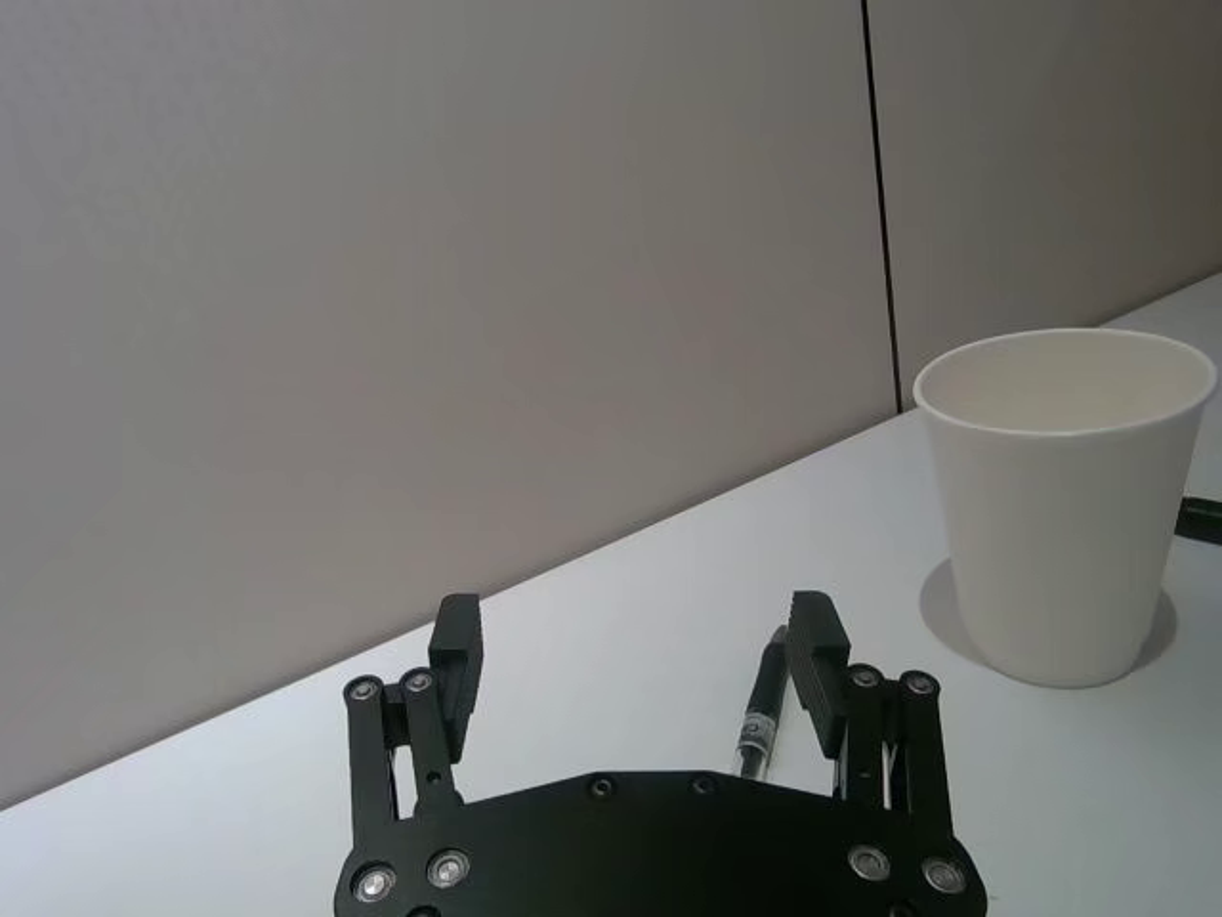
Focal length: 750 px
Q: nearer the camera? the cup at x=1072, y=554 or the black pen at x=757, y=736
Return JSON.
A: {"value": "cup"}
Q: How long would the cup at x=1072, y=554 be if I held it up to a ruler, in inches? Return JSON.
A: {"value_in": 5.0}
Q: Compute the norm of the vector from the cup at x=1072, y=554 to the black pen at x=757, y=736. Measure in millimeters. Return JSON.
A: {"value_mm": 124}
